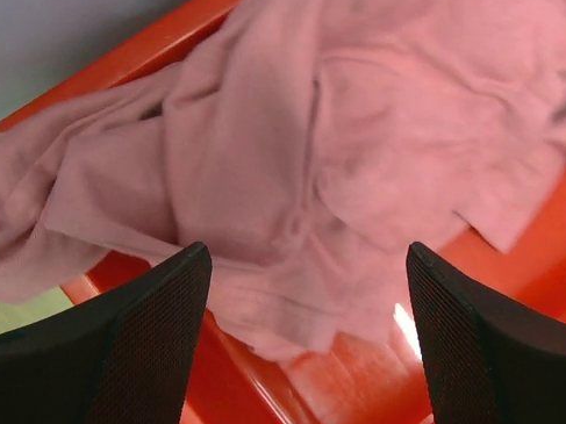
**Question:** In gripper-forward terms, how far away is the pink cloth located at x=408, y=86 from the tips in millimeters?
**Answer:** 106 millimetres

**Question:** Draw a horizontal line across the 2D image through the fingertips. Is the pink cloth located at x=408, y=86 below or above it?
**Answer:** above

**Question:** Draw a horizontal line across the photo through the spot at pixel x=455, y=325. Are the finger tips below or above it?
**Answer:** above

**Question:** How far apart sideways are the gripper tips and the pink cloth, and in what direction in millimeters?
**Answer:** 48 millimetres right

